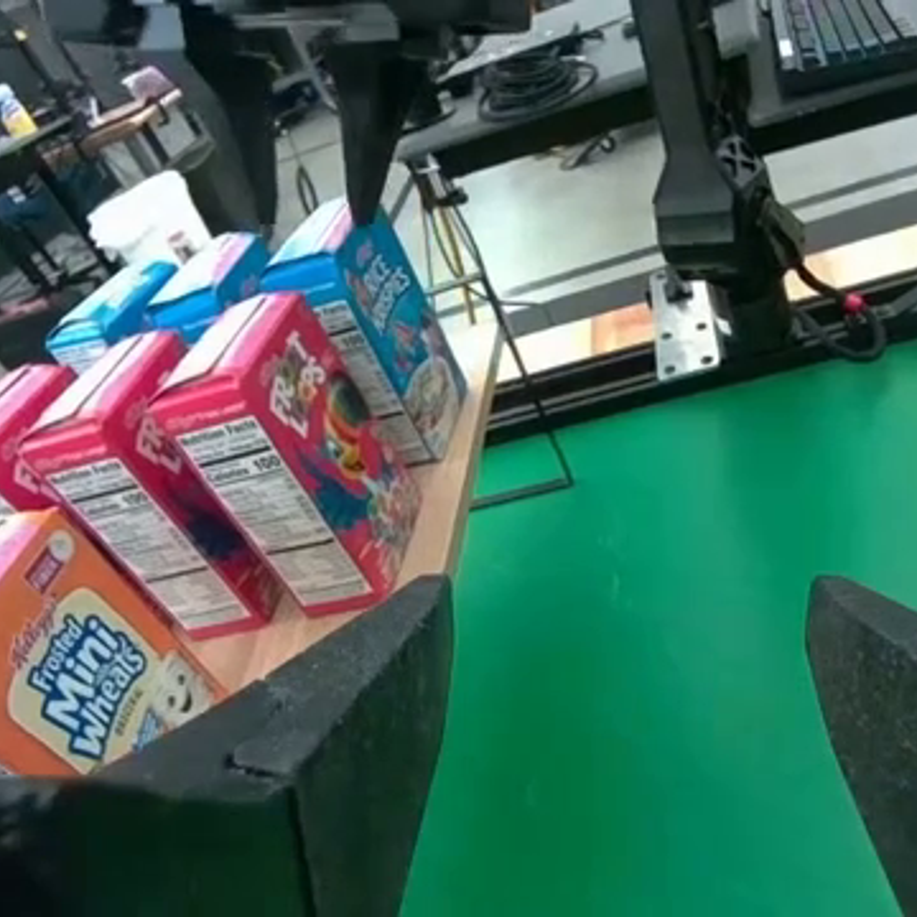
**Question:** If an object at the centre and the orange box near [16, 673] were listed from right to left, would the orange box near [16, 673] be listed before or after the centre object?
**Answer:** after

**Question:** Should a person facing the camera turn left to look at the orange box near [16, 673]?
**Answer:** no

